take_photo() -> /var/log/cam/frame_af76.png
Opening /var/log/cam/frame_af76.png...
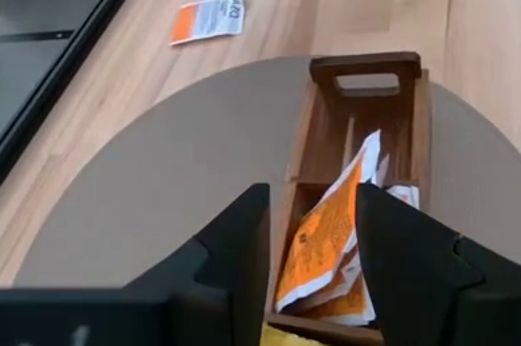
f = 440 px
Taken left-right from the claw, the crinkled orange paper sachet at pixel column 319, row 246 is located 1.0cm to the right.
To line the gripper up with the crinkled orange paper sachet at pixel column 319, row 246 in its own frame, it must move 6.6cm down.
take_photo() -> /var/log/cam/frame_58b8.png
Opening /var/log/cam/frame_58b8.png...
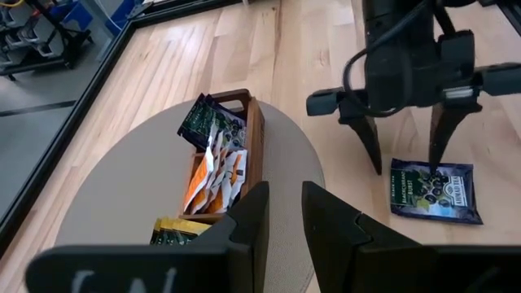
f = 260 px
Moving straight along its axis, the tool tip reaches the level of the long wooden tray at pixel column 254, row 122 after 22.5cm.
